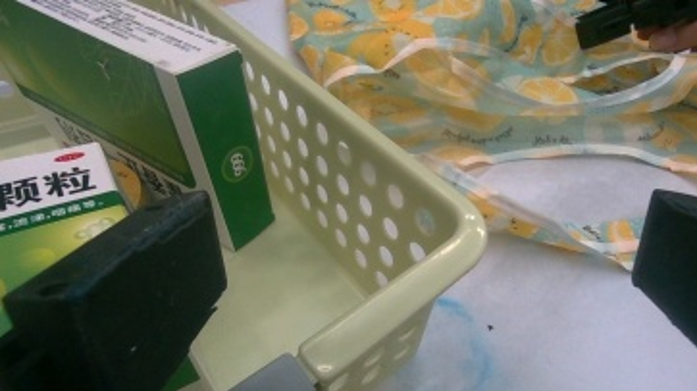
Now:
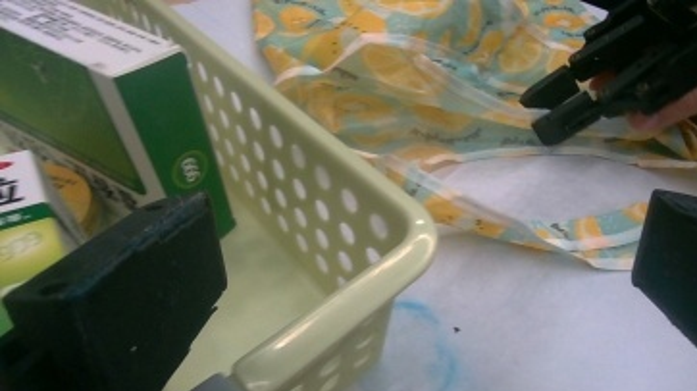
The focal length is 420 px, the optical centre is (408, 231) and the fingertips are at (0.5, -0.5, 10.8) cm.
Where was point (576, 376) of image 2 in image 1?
[610, 377]
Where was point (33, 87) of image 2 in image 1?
[96, 84]
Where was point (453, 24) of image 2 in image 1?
[490, 22]
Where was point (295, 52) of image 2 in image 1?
[344, 52]
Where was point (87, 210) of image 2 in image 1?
[138, 202]
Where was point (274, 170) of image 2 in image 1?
[317, 166]
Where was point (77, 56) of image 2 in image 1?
[143, 54]
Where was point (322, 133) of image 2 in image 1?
[369, 129]
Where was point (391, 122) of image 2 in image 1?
[424, 123]
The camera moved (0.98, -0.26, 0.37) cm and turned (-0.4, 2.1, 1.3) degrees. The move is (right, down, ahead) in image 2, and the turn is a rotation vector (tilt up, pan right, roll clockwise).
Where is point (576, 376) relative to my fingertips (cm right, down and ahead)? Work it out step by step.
Match in image 1: (610, 377)
Lens distortion: small
With the camera's turn undone = (610, 377) rotated by (0.4, -2.1, -1.3) degrees = (594, 367)
Disparity in x = 594 − 576 = 18 px
Pixels from centre = 594 − 408 = 186 px
Depth = (focal length × move right − pixels from centre × move ahead) / disparity = (420 × 0.98 − 186 × 0.37) / 18 = (411.6 − 68.82) / 18 = 342.78 / 18 = 19.0 cm
Right of the camera = (x − centre x) × depth / focal length = (576 − 408) × 19.0 / 420 = 7.6 cm
Down from the camera = (y − centre y) × depth / focal length = (376 − 231) × 19.0 / 420 = 6.6 cm
Offset = (right, down, depth) − fingertips = (7.6, 6.6, 19.0) − (0.5, -0.5, 10.8) = (7.1, 7.1, 8.2) cm
Between the fingers? no
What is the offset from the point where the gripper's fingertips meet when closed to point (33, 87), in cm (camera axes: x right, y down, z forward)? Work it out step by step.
Match in image 1: (96, 84)
Lens distortion: small
With the camera's turn undone = (96, 84) rotated by (0.4, -2.1, -1.3) degrees = (67, 84)
Disparity in x = 67 − 33 = 34 px
Pixels from centre = 67 − 408 = -341 px
Depth = (focal length × move right − pixels from centre × move ahead) / disparity = (420 × 0.98 − (-341) × 0.37) / 34 = (411.6 − (-126.17)) / 34 = 537.77 / 34 = 15.8 cm
Right of the camera ≈ -14.3 cm
Down from the camera ≈ -5.5 cm
Offset = (right, down, depth) − fingertips = (-14.3, -5.5, 15.8) − (0.5, -0.5, 10.8) = (-14.8, -5.0, 5.0) cm
Between the fingers? no
